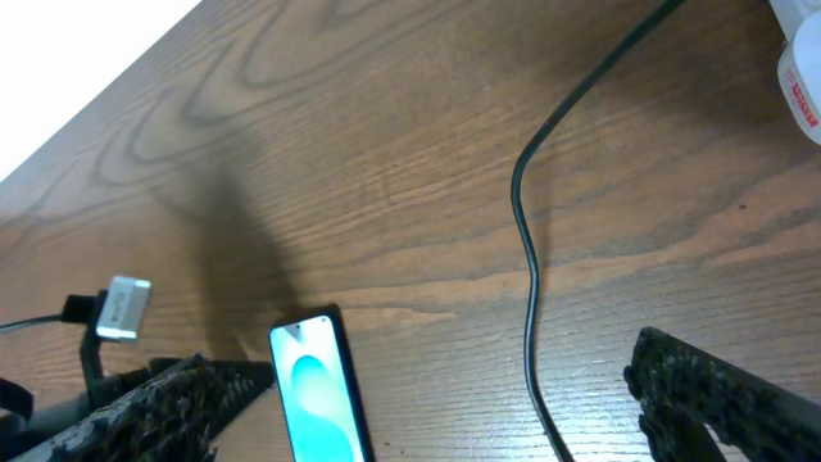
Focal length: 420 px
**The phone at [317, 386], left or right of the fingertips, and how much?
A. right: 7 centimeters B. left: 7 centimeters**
B.

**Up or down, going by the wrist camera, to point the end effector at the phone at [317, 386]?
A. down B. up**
A.

